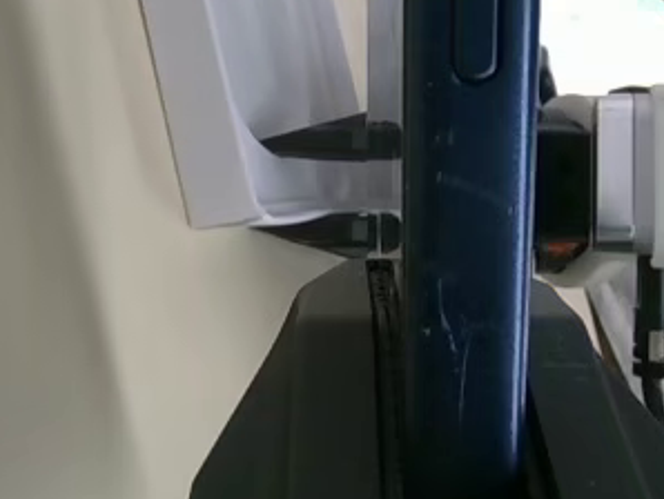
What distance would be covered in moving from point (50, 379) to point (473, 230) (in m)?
0.14

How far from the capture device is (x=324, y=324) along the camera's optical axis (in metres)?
0.08

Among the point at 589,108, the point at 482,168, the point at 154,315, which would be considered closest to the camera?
the point at 482,168

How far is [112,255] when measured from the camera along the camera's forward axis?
0.666 ft

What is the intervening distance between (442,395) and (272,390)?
0.02 m

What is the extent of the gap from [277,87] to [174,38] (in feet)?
0.21

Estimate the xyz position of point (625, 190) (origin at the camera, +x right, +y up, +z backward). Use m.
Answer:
(0.097, 0.020, -0.289)

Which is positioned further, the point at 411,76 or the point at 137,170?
the point at 137,170

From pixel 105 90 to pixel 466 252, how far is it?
169 mm

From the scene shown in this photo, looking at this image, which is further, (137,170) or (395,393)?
(137,170)

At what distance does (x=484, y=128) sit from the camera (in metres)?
0.06

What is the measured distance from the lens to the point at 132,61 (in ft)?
0.74

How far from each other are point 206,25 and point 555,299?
0.18 m

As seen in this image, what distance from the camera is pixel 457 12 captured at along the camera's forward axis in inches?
2.45

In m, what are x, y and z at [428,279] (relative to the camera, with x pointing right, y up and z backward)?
(0.007, -0.002, -0.063)

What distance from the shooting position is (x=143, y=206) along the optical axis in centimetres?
21.9

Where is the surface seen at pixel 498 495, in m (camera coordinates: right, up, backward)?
(0.012, -0.018, -0.064)

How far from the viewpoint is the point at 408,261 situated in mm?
64

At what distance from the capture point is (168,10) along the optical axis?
23.5cm

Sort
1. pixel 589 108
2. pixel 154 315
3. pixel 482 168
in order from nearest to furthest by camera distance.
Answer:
pixel 482 168, pixel 154 315, pixel 589 108

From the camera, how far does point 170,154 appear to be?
0.769ft

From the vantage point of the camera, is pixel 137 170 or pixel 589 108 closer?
pixel 137 170

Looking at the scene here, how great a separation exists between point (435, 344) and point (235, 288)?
191mm
